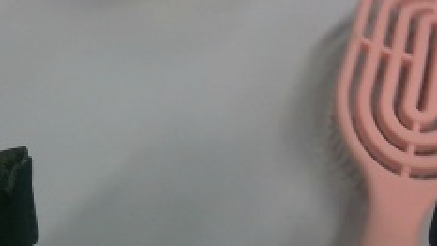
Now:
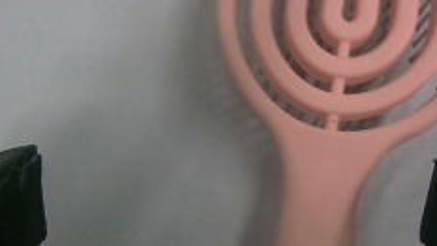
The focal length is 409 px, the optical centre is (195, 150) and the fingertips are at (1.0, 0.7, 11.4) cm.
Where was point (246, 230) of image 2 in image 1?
out of view
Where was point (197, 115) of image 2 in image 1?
[300, 163]
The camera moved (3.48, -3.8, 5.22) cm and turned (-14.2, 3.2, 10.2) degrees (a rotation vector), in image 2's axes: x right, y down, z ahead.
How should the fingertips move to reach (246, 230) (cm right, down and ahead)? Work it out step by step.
In image 1: out of view, so can't triangulate
Estimated depth: about 13.3 cm
Right of the camera = (x - centre x) * depth / focal length = (246 - 195) * 13.3 / 409 = 1.7 cm
Down from the camera = (y - centre y) * depth / focal length = (230 - 150) * 13.3 / 409 = 2.6 cm
From the fingertips = (right, down, depth) - fingertips = (1.7, 2.6, 13.3) - (1.0, 0.7, 11.4) = (0.7, 1.9, 1.9) cm
If I closed now, would that point be between the fingertips? no
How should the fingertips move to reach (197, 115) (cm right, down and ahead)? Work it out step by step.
In image 1: (300, 163)
Lens distortion: small
Corrected for the turn = (300, 163) rotated by (14.2, -3.2, -10.2) degrees = (270, 44)
Shift in x = 270 - 197 = 73 px
Pixels from centre = 270 - 195 = 75 px
Depth = (focal length * move right - pixels from centre * move ahead) / shift = (409 * 3.48 - 75 * 5.22) / 73 = (1423.32 - 391.5) / 73 = 1031.82 / 73 = 14.1 cm
Right of the camera = (x - centre x) * depth / focal length = (197 - 195) * 14.1 / 409 = 0.1 cm
Down from the camera = (y - centre y) * depth / focal length = (115 - 150) * 14.1 / 409 = -1.2 cm
From the fingertips = (right, down, depth) - fingertips = (0.1, -1.2, 14.1) - (1.0, 0.7, 11.4) = (-0.9, -1.9, 2.7) cm
If I closed now, would that point be between the fingertips? no
